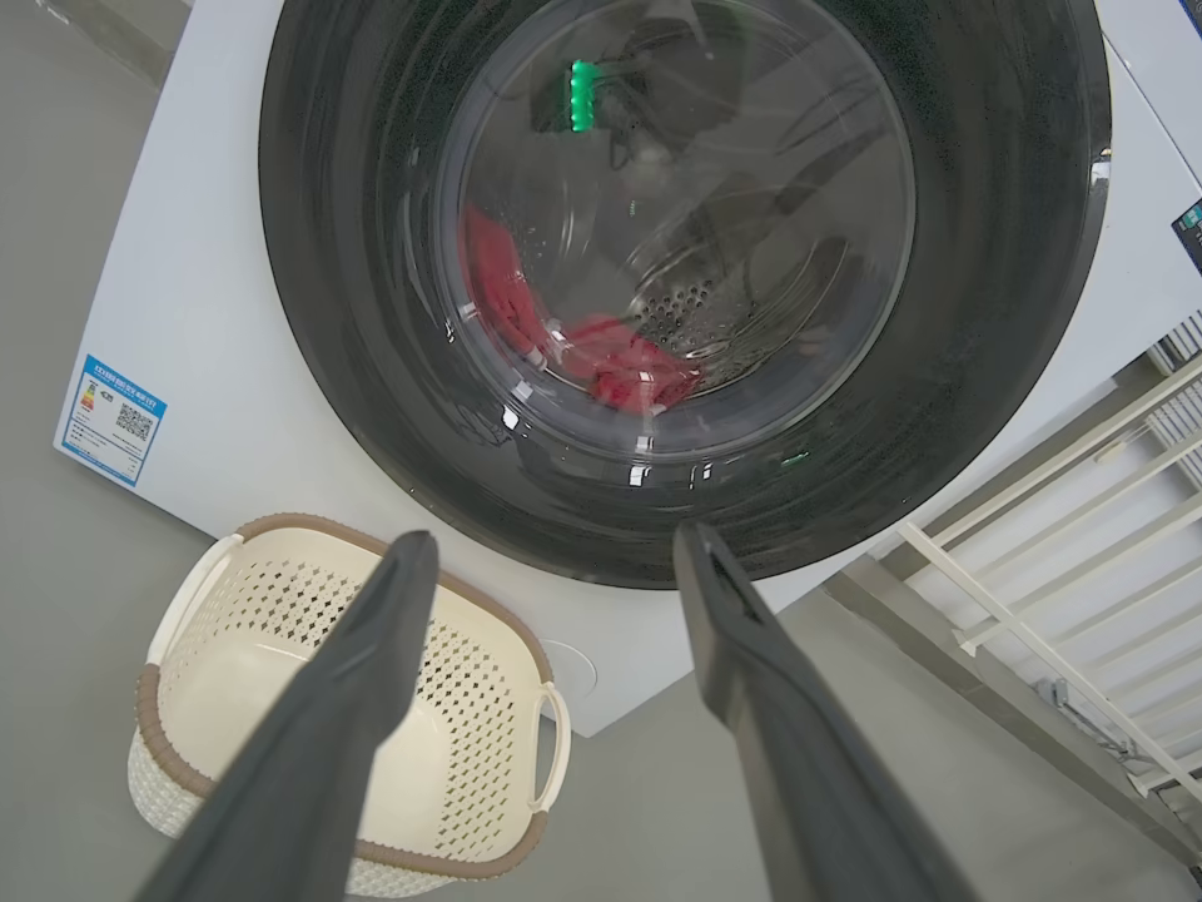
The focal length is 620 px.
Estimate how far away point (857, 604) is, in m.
1.310
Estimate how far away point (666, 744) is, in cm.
72.5
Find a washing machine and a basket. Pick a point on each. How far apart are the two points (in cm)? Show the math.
Washing machine: at (589, 271), depth ≈ 44.9 cm
Basket: at (455, 806), depth ≈ 49.2 cm
Gap in the image plane ≈ 43.1 cm
Depth gap = 49.2 - 44.9 = 4.3 cm
Straight-line distance = √(gap in the image plane² + depth gap²) = √(43.1² + 4.3²) = 43.3 cm
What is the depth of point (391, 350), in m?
0.378
